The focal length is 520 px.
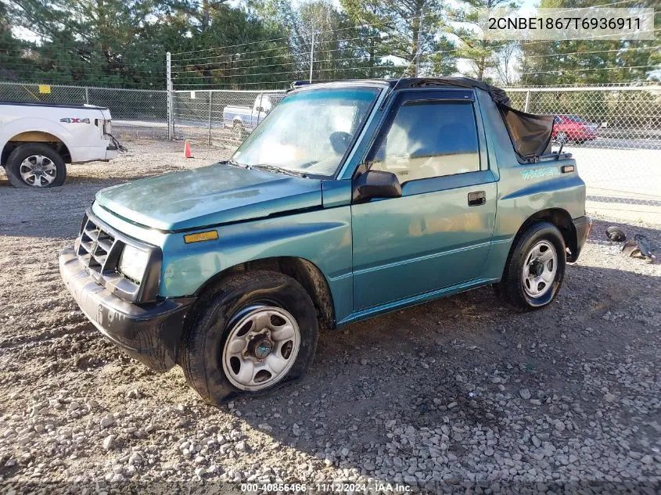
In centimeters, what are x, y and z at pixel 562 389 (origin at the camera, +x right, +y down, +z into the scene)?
(157, 96, 349)

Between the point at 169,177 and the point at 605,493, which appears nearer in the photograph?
the point at 605,493

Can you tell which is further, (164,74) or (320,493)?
(164,74)

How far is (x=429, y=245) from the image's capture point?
375cm

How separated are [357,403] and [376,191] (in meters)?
1.35

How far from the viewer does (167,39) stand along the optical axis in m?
38.4

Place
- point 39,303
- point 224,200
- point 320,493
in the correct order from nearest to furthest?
1. point 320,493
2. point 224,200
3. point 39,303

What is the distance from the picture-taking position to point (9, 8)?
32.7m

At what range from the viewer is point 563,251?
188 inches

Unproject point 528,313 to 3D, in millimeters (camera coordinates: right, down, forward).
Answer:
(1808, 600, 4723)

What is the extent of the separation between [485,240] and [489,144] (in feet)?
2.50

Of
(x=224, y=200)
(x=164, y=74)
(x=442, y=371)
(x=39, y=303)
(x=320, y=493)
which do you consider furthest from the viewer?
(x=164, y=74)

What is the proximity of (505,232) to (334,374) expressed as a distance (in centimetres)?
183

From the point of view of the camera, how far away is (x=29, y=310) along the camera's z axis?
4246mm

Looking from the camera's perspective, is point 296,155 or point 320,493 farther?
point 296,155

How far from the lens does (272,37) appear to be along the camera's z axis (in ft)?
129

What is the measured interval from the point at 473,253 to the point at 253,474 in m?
2.35

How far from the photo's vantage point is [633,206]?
9.45 metres

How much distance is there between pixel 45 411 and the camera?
9.91ft

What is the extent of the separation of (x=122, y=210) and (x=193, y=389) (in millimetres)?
1178

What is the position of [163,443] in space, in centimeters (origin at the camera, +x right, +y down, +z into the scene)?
(-91, 107, 282)

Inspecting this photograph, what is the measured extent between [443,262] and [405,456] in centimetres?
156

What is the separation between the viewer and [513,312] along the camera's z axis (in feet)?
15.6
